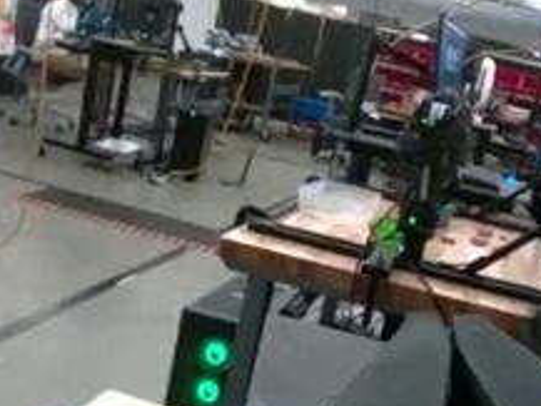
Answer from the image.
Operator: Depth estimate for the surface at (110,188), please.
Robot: It's 5.55 meters away.
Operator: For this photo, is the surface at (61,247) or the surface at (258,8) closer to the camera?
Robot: It's the surface at (61,247).
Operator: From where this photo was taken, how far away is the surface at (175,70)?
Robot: Close to 5.76 meters.
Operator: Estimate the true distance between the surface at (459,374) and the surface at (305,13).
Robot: It comes to 5.64 meters.
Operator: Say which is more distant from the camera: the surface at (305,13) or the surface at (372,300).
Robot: The surface at (305,13) sits farther back.
